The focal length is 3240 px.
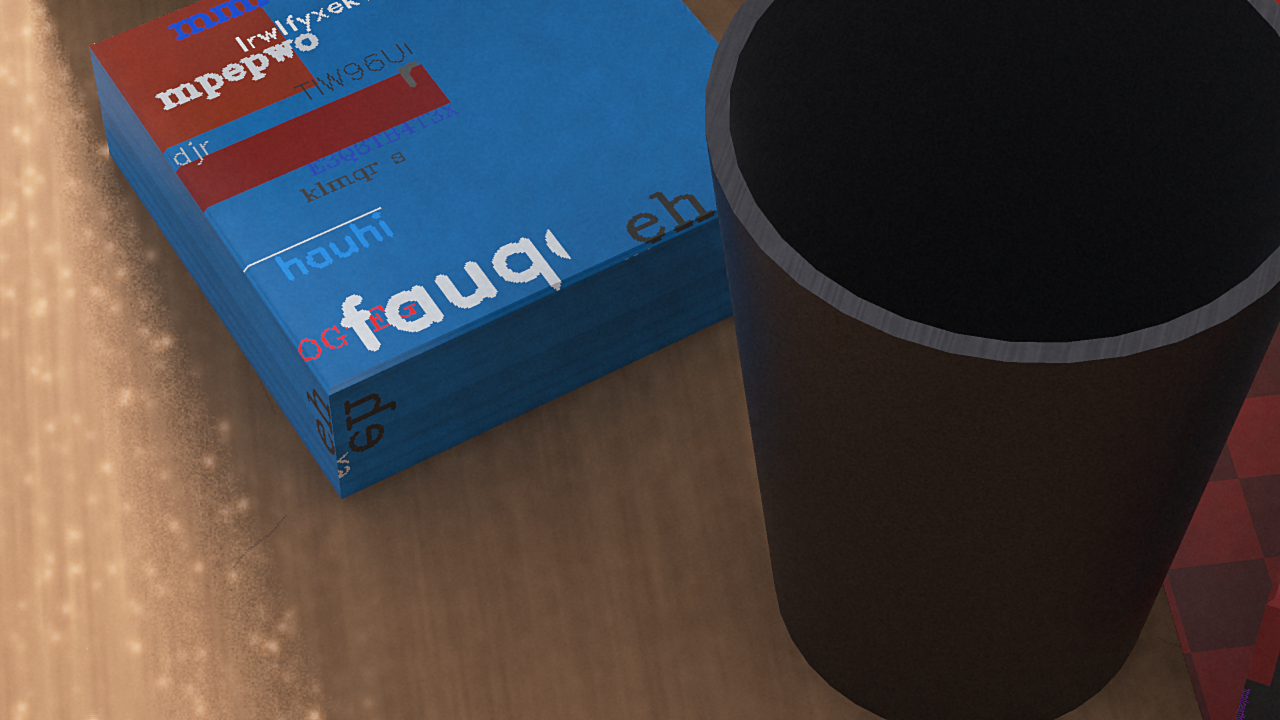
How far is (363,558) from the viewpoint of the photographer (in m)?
0.473

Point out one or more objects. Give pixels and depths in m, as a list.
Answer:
- cup (1003, 224): 0.454 m

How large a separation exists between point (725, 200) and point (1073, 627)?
0.084 m

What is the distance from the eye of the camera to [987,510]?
400 mm

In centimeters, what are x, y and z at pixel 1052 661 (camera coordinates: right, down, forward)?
(5.6, 4.1, 43.8)

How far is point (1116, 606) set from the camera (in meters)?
0.432

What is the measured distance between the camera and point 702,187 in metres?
0.483

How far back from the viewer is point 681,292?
1.604 feet

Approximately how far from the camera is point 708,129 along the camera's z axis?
0.393 meters

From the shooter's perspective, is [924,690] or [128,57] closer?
[924,690]

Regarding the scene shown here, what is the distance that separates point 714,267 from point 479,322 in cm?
4.2

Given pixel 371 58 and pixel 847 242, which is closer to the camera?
pixel 847 242

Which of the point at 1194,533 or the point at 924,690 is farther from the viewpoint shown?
the point at 1194,533

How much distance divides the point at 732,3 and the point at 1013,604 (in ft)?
0.516

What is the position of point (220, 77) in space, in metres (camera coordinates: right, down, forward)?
(-0.064, -0.043, 0.497)

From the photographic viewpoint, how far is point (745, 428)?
48.8 centimetres

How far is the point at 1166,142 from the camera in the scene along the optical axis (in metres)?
0.430

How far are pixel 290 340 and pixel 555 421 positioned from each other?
0.046 meters
